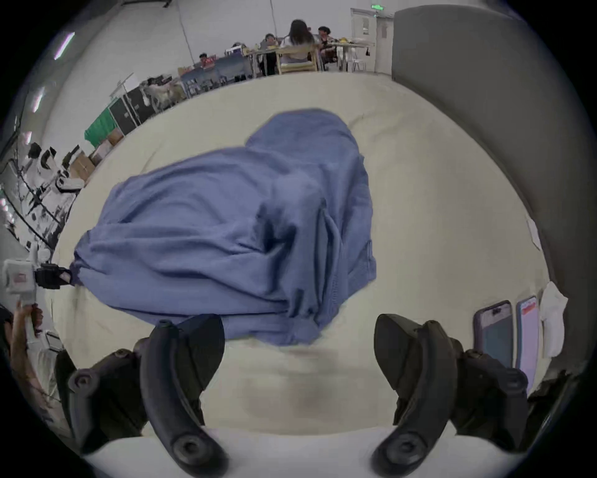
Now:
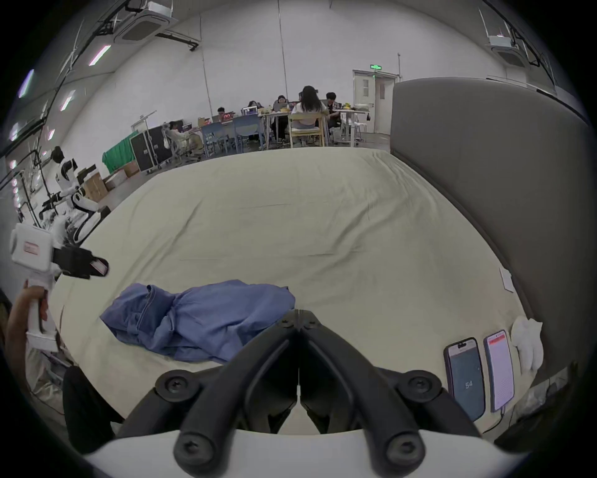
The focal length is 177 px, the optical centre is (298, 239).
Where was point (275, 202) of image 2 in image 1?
[248, 119]
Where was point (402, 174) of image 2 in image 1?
[406, 96]
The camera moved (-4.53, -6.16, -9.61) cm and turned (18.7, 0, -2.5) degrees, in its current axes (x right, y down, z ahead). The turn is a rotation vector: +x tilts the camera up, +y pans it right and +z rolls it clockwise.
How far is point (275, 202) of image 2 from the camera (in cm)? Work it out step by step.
Match in image 1: (248, 119)
Lens distortion: too large to triangulate
Depth by eye: about 57.2 cm
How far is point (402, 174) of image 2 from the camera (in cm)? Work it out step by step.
Match in image 1: (406, 96)
Lens distortion: too large to triangulate
Depth by eye: about 72.2 cm
